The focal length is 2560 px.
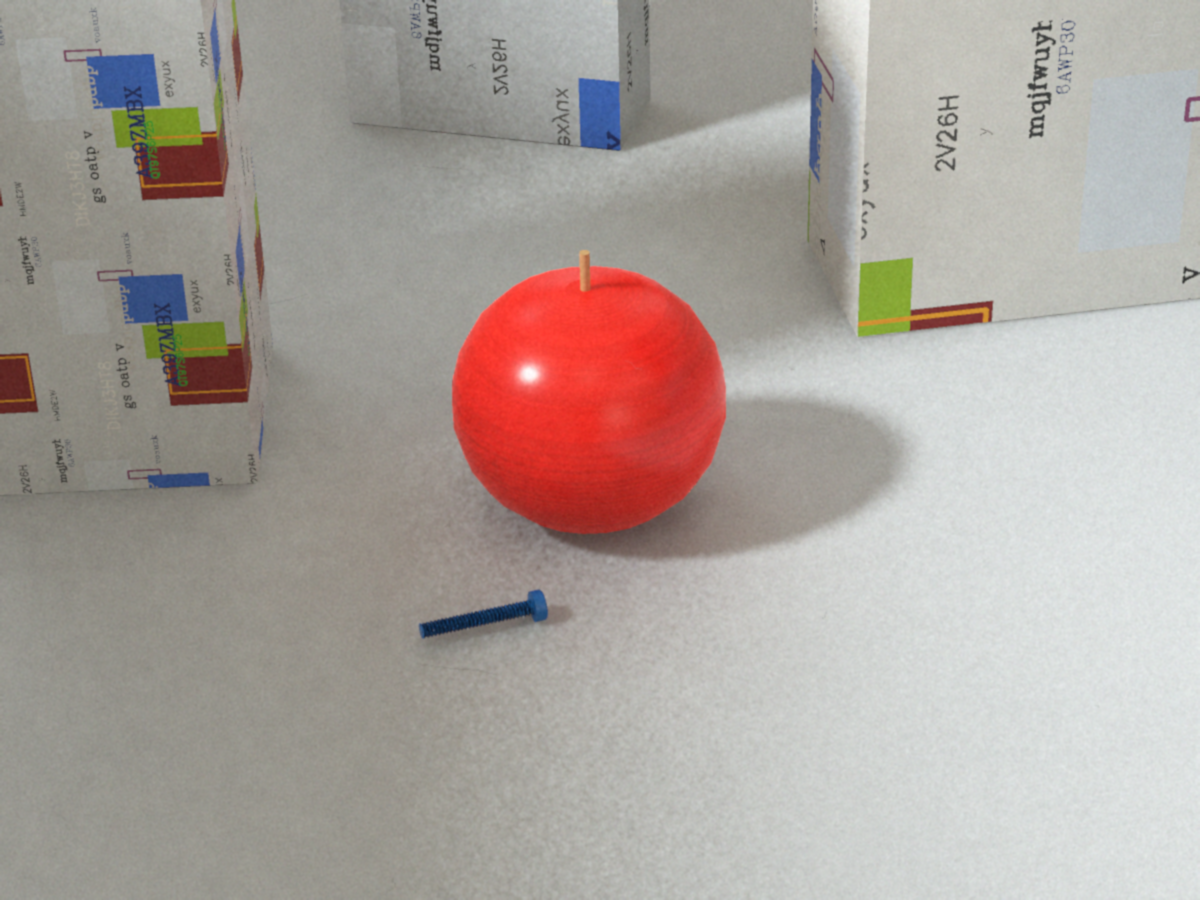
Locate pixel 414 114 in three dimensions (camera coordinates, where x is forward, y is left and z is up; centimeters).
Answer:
(83.4, 6.0, 10.9)

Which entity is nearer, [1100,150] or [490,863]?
[490,863]

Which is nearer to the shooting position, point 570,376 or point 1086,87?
point 570,376

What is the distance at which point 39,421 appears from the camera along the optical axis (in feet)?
2.139

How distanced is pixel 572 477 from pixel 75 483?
140 millimetres

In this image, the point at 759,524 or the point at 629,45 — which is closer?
the point at 759,524

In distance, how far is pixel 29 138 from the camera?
1.996ft

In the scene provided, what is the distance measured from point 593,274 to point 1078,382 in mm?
152

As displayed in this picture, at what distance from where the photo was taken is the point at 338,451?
0.679 metres

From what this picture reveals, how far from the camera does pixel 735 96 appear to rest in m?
0.853

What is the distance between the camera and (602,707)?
58.7cm

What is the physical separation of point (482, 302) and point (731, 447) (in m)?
0.105

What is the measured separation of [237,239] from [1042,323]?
232 millimetres

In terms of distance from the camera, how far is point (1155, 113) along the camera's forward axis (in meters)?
0.697

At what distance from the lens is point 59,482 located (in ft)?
2.173

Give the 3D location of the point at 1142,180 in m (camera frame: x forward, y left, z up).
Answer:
(0.708, -0.150, 0.075)

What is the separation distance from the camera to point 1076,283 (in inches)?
28.47

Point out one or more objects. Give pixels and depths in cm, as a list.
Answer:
- bolt (489, 616): 60.9 cm
